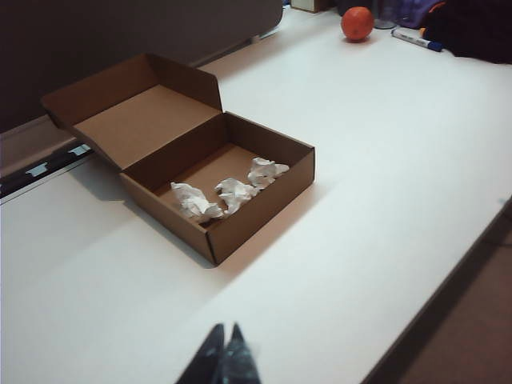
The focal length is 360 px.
xyz of the paper balls relative to the camera, in mm, axes x right, y down, z forward.
[-50, 3, 512]
With axes x right, y down, z forward, give the vector in mm that goes from the camera to the orange ball.
[228, -406, 867]
